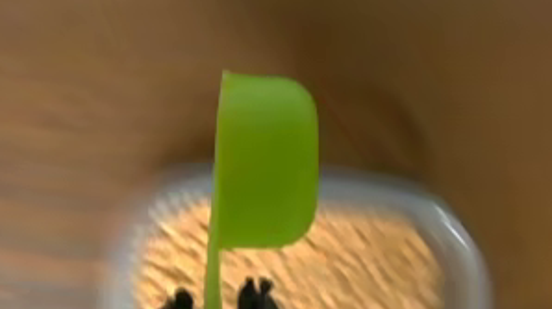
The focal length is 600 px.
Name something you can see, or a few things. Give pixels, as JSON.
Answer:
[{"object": "green spoon", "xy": [262, 160]}]

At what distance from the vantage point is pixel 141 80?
0.322 m

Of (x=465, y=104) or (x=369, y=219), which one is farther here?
(x=465, y=104)

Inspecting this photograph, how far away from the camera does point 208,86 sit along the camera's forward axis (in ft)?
1.083

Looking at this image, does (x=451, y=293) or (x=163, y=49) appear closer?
(x=451, y=293)

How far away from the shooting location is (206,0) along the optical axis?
0.335m

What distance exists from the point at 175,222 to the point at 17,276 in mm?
103

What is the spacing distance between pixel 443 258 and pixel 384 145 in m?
0.084

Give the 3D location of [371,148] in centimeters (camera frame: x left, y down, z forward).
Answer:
(-5.2, -0.3, 34.7)

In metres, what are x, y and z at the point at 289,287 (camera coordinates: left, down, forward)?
(-0.005, 0.061, 0.278)

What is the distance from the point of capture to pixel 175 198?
24.9 centimetres

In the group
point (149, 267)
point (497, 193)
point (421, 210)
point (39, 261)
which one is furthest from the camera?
point (497, 193)

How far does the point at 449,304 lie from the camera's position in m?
0.283

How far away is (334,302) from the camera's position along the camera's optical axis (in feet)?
0.930

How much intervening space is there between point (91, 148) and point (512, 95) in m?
0.245

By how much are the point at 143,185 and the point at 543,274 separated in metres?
0.231

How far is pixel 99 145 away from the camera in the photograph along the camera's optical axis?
31.3 cm

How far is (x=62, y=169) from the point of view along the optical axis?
12.08 inches
